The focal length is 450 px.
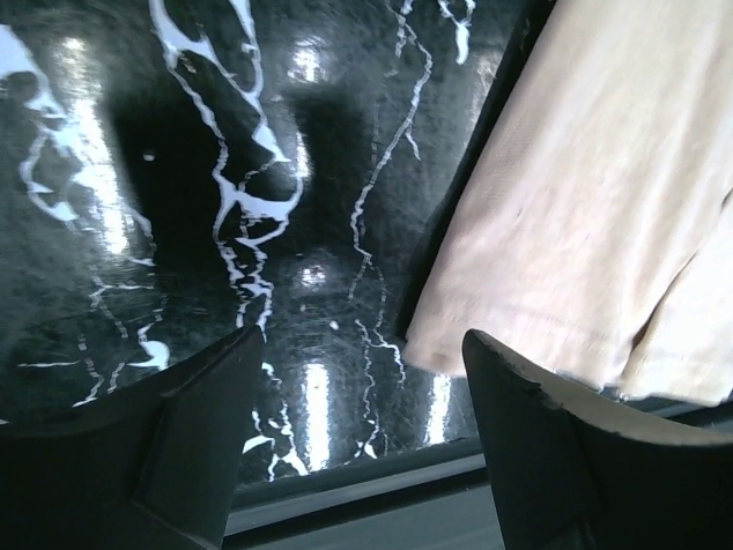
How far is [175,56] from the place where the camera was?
11.8 centimetres

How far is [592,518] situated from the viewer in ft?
0.21

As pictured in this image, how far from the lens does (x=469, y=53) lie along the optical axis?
0.14 m

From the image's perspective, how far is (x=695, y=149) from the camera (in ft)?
0.61

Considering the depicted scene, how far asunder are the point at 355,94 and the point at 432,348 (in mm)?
103

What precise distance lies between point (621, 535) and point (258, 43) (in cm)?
13.3

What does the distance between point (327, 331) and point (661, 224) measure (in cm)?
15.6

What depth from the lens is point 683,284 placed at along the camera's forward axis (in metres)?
0.22

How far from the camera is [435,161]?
154 millimetres

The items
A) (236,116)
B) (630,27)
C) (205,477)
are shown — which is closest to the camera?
(205,477)

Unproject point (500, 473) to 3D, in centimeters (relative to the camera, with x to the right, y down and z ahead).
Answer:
(3.3, 4.9, 11.0)

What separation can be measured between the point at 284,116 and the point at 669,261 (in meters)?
0.19

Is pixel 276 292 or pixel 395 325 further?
pixel 395 325

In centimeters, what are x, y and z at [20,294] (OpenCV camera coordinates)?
(-10.3, 0.6, 13.3)

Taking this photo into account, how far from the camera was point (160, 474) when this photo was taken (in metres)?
0.08

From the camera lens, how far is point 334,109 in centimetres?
13.6

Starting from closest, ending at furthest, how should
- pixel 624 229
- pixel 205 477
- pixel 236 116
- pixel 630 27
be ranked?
pixel 205 477 < pixel 236 116 < pixel 630 27 < pixel 624 229

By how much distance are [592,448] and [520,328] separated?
5.47 inches

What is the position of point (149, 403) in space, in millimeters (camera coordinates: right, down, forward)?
(-39, 23, 81)

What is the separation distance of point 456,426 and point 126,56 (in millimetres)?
201

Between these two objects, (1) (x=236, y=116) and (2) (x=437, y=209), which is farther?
(2) (x=437, y=209)

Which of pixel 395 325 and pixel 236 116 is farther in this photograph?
pixel 395 325

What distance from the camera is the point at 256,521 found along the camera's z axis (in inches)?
8.44
